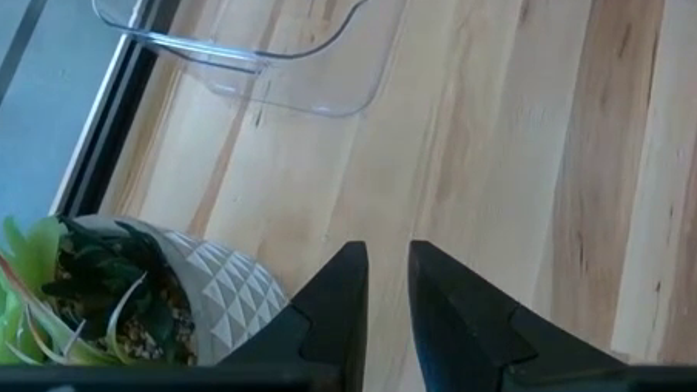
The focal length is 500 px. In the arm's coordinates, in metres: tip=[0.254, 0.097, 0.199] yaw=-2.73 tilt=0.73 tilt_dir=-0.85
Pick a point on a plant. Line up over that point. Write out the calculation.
Plant: at (80, 301)
Spot straight below the gripper: (457, 322)
Offset right in the image ≈ -0.128 m
Offset up in the image ≈ 0.000 m
Image right, in the arm's axes = (cos(yaw), sin(yaw)) = (cos(-2.73), sin(-2.73)) = (-0.916, -0.400)
Image up, in the arm's axes = (-sin(yaw), cos(yaw)) = (0.400, -0.916)
Move = offset right · image right + offset up · image up = -0.128 · (-0.916, -0.400) + 0.000 · (0.400, -0.916) = (0.117, 0.051) m
Target = tip + move = (0.254, 0.097) + (0.117, 0.051) = (0.371, 0.148) m
Distance to move = √(0.117² + 0.051²) = 0.128 m
Lined up to begin with (within 0.02 m)? 0.128 ≥ 0.02, so no
